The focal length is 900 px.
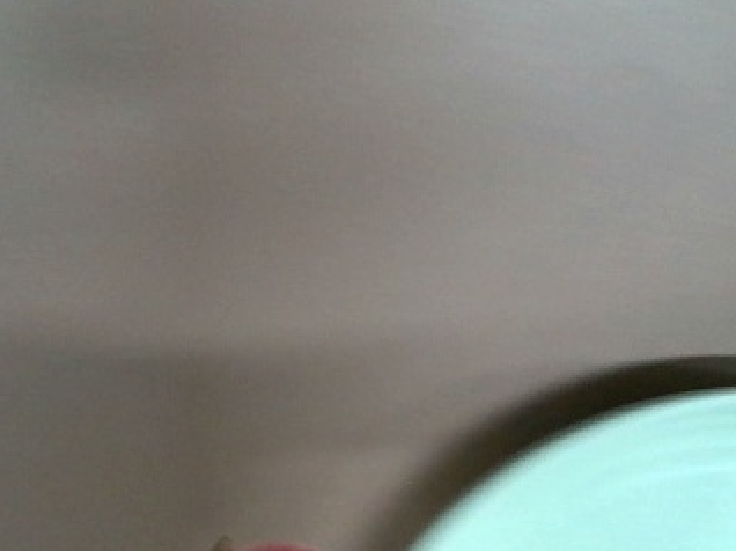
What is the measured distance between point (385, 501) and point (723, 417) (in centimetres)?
10.1

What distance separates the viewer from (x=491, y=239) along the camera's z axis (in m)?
0.26

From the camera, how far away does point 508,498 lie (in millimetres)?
266

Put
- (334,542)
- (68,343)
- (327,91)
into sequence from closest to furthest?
1. (327,91)
2. (68,343)
3. (334,542)

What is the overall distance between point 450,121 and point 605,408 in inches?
3.82

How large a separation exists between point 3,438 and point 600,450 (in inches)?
7.25

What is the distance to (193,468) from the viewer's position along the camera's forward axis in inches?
10.91

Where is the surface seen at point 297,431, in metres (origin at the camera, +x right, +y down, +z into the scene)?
(-0.022, 0.048, 0.273)

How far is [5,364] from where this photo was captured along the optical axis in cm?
26.6

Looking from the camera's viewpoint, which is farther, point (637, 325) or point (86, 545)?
point (86, 545)

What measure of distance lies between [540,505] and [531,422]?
0.03m

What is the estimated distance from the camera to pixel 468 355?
26.5cm

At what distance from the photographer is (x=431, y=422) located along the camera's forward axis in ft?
0.89

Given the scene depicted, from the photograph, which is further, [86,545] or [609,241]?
[86,545]

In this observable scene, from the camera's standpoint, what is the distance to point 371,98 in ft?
0.80

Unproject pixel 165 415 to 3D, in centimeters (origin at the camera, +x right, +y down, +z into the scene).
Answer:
(-6.3, 4.3, 27.1)

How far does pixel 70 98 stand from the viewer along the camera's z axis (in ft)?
0.80

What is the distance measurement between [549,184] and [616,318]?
4.4 cm

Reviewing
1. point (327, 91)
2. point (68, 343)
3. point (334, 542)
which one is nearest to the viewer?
point (327, 91)

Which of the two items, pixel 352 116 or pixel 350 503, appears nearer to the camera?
pixel 352 116

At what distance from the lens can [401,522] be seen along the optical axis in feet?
0.93

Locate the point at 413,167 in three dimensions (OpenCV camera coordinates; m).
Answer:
(0.012, -0.028, 0.249)

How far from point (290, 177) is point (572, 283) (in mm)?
84
